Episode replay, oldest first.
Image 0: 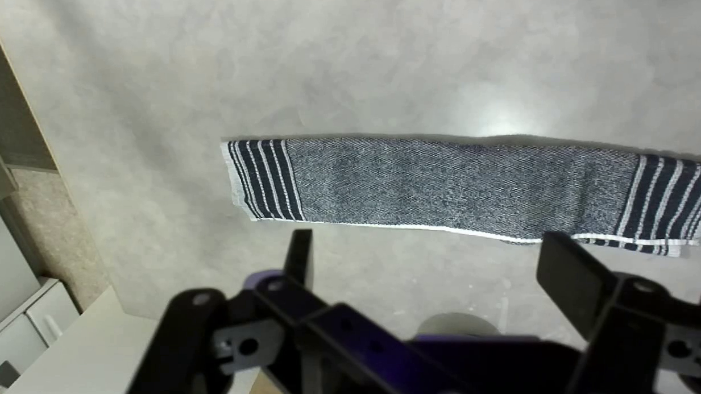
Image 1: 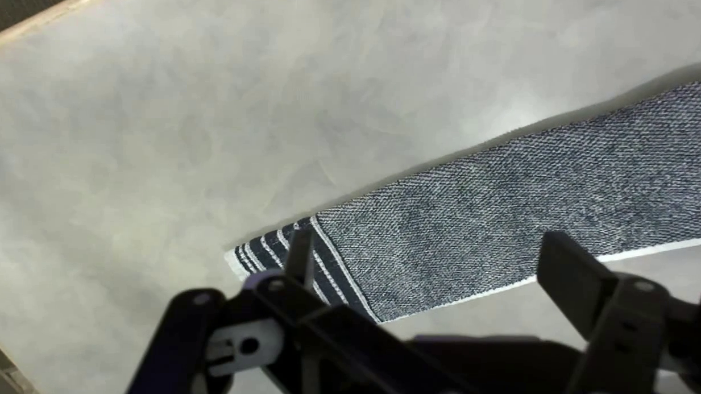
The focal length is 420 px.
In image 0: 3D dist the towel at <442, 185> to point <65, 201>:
213 cm.
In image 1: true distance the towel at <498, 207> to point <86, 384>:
57 cm.
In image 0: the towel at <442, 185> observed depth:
58 cm.
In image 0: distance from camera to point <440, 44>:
51 cm.
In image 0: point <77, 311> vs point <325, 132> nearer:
Point <325, 132>.
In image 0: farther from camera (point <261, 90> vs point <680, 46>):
Point <261, 90>.
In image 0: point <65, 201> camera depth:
207 cm.
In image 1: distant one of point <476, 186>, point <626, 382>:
Point <476, 186>.
